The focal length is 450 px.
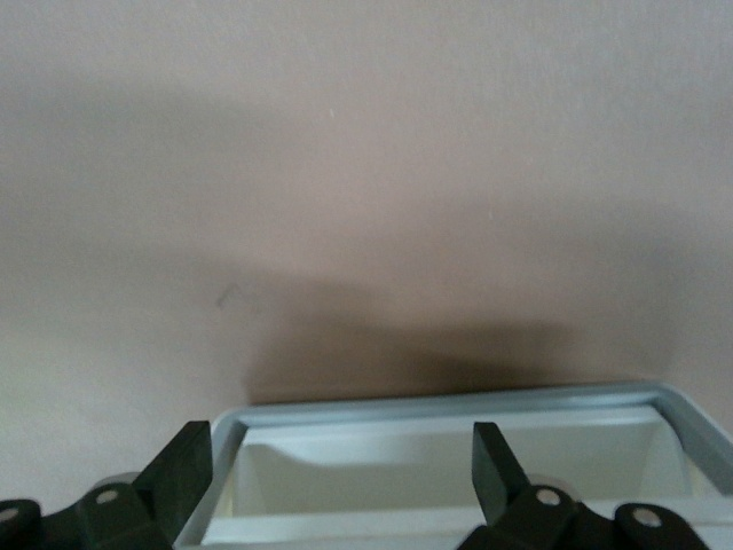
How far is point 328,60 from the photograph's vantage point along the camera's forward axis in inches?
8.15

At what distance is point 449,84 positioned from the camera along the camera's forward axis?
0.686 ft

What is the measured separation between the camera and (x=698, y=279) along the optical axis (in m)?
0.244

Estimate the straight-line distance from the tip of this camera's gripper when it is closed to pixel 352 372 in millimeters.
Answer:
115

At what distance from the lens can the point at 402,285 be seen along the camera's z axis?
25.3cm

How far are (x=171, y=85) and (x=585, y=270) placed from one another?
23.6cm

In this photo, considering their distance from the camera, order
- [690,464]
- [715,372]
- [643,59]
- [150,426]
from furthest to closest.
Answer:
[150,426] → [715,372] → [690,464] → [643,59]

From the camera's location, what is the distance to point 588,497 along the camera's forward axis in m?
0.282

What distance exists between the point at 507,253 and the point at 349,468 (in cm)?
15.8

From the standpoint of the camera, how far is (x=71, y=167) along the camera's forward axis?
0.233 metres

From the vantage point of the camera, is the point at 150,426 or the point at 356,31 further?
the point at 150,426

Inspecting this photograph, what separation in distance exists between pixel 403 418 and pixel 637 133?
19.9 centimetres

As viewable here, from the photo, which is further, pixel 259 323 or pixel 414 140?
pixel 259 323

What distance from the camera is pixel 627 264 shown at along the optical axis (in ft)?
0.795

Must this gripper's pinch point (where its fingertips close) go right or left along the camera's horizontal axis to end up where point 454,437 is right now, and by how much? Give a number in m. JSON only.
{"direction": "right", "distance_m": 0.060}

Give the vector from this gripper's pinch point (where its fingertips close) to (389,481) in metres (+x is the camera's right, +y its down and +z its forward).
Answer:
(0.022, 0.061, 0.106)

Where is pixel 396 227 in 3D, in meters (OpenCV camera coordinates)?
(0.014, -0.028, 0.239)

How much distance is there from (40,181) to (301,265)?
14.6 cm

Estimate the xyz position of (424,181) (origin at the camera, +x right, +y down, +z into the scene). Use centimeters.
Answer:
(2.8, -5.1, 22.8)

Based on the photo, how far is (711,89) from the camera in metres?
0.205

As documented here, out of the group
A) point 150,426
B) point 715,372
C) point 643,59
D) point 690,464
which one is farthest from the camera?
point 150,426

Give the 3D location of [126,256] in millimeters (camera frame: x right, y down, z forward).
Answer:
(-139, -14, 252)

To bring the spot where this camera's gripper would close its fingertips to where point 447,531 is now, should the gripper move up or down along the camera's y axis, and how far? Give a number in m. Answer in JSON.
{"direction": "down", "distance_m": 0.051}

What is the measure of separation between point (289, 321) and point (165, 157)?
0.112 meters

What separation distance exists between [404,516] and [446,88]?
202 mm

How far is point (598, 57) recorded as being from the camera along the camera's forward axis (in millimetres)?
202

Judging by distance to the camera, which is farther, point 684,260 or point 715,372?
point 715,372
